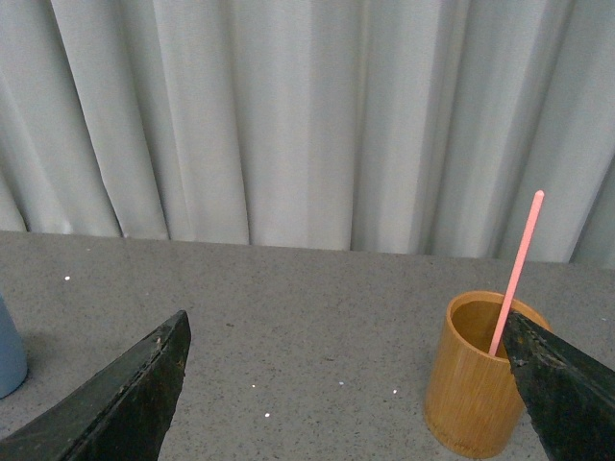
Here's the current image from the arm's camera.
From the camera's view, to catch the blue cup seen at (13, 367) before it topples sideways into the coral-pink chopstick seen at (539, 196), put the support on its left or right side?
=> right
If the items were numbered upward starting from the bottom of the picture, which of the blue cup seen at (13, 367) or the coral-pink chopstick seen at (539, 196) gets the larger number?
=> the coral-pink chopstick
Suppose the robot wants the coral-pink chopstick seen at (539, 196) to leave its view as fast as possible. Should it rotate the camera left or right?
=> left
